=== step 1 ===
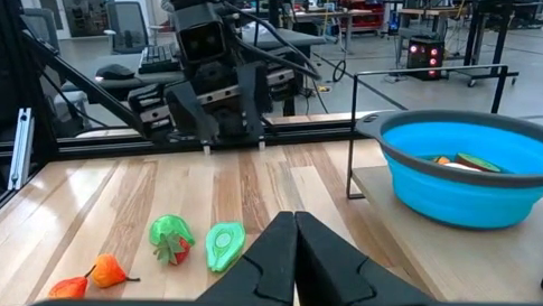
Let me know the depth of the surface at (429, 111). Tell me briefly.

Roughly 0.490 m.

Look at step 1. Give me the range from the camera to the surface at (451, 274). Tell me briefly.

About 0.323 m from the camera.

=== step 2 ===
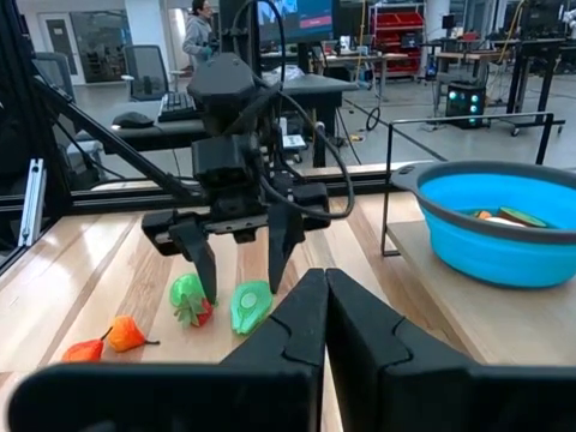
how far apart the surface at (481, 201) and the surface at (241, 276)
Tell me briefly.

Approximately 0.314 m.

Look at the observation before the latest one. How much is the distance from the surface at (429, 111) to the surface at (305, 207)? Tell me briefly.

0.211 m or so.

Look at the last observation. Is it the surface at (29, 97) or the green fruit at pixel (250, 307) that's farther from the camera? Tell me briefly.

The surface at (29, 97) sits farther back.

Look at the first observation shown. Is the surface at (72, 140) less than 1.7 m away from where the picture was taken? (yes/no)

yes

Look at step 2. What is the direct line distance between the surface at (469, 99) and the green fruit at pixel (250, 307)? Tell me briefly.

roughly 4.597 m

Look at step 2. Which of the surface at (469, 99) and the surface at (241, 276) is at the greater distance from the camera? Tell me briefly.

Farther: the surface at (469, 99)

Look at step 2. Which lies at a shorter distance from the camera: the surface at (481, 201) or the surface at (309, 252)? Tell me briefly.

The closer one is the surface at (481, 201).

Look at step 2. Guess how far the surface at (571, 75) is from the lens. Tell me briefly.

It's 5.843 m away.

